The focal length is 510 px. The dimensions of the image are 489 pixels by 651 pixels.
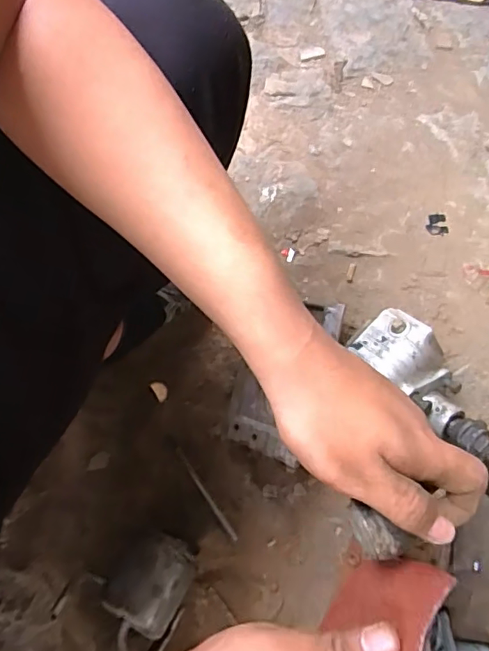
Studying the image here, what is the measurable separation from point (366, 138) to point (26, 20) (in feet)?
2.20

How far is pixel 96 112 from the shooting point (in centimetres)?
25.9

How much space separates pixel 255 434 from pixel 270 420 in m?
0.03

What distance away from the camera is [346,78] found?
83.7 cm

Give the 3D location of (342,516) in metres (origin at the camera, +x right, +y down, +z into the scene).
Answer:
(0.132, 0.249, 0.717)

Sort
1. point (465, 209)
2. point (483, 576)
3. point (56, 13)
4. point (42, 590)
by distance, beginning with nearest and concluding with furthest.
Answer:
point (56, 13), point (483, 576), point (42, 590), point (465, 209)

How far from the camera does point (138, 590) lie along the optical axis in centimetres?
61.5

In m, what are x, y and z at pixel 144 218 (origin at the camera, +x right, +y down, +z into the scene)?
(-0.056, -0.061, 0.284)

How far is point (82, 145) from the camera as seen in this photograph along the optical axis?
0.877 ft

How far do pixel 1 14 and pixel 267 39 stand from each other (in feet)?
2.43

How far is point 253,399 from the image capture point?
73.3cm

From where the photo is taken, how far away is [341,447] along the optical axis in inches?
11.12

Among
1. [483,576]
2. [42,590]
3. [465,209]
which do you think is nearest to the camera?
[483,576]

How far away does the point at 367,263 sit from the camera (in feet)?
2.57

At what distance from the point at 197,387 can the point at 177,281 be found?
0.45m

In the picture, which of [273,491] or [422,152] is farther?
[422,152]

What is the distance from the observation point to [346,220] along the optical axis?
0.80 m

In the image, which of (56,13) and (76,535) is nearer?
(56,13)

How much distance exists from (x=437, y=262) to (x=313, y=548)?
0.45m

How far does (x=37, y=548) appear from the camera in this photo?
0.71m

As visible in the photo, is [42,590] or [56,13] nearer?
[56,13]

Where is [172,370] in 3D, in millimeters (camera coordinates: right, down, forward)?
(-102, 61, 755)

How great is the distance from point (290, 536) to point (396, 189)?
0.54 metres
